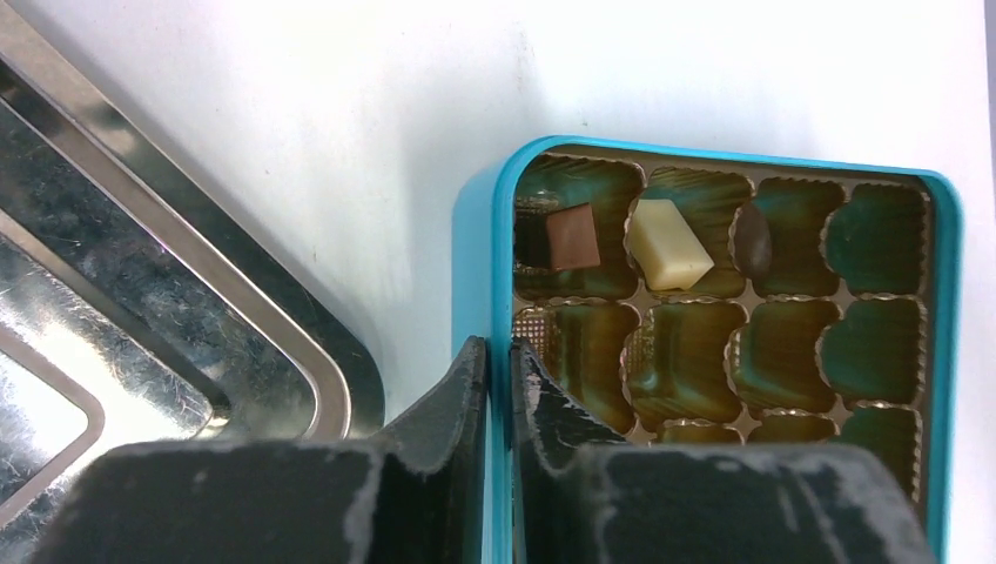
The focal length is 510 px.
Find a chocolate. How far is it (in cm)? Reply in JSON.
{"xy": [752, 232], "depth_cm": 18.6}
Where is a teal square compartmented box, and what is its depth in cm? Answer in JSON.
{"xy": [793, 355], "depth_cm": 19.2}
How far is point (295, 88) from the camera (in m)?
0.164
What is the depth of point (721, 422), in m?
0.184
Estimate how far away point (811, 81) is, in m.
0.259
